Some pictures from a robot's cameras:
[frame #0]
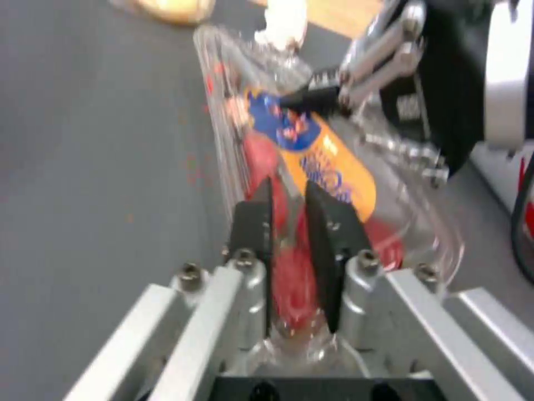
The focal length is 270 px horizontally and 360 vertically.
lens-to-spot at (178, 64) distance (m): 0.236
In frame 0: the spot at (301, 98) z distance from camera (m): 0.182
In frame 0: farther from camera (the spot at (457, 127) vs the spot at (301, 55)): spot at (301, 55)
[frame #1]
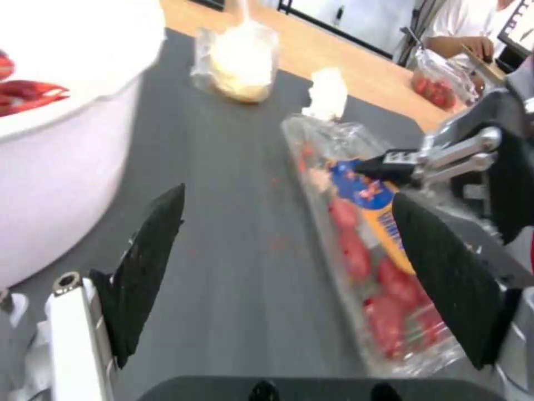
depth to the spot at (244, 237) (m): 0.219
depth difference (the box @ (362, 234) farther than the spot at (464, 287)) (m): 0.128
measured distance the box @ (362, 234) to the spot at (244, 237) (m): 0.093
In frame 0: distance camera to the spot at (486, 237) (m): 0.245
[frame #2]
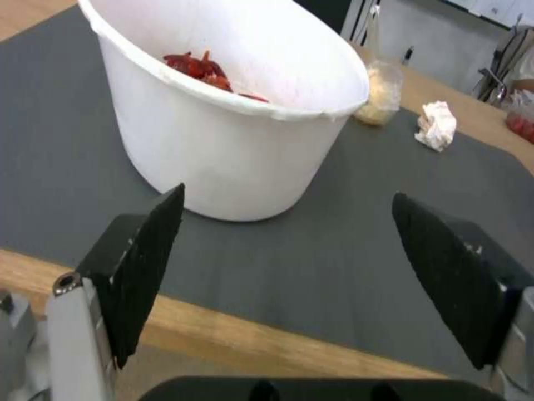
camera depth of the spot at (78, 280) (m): 0.073
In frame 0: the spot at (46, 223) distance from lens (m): 0.132
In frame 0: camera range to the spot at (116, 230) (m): 0.141
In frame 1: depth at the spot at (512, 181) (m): 0.177
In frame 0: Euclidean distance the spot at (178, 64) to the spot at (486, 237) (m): 0.301
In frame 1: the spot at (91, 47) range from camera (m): 0.188
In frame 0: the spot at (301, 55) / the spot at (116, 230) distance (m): 0.263
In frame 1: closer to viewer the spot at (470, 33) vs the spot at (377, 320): spot at (377, 320)
